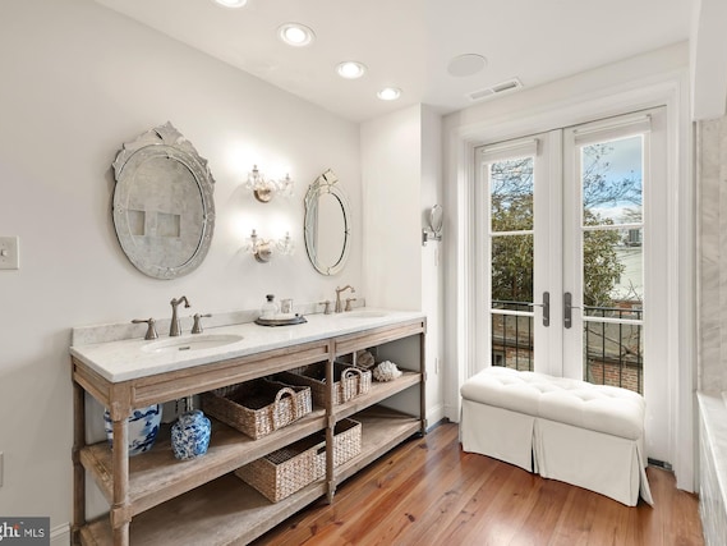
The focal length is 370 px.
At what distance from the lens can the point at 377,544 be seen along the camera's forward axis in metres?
1.63

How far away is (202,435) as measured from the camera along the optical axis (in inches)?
60.9

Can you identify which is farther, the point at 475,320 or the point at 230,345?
the point at 475,320

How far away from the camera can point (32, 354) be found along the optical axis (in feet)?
4.98

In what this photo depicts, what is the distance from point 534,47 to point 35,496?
316 cm

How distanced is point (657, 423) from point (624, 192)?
56.0 inches

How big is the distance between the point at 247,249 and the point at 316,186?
724 millimetres

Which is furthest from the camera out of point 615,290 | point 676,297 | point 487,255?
point 487,255

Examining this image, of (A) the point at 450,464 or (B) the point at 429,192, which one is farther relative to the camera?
(B) the point at 429,192

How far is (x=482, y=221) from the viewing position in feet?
9.47

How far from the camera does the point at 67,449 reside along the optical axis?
1591 millimetres

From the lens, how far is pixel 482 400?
7.56 ft

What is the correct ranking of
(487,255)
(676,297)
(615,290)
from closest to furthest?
(676,297), (615,290), (487,255)

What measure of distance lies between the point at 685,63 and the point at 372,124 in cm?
193

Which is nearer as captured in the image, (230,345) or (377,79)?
(230,345)

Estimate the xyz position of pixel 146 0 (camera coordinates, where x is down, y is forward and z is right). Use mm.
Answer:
(-1218, 1680, -969)

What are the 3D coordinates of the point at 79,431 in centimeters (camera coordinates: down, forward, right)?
(68, 161, -121)

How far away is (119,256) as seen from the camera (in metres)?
1.76

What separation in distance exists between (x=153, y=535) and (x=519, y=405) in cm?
190

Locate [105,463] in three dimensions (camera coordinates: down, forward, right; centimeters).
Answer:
(73, 146, -100)

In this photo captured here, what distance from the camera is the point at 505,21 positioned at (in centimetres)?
181

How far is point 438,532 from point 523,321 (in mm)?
1560

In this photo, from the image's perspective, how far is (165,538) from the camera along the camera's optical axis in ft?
4.97
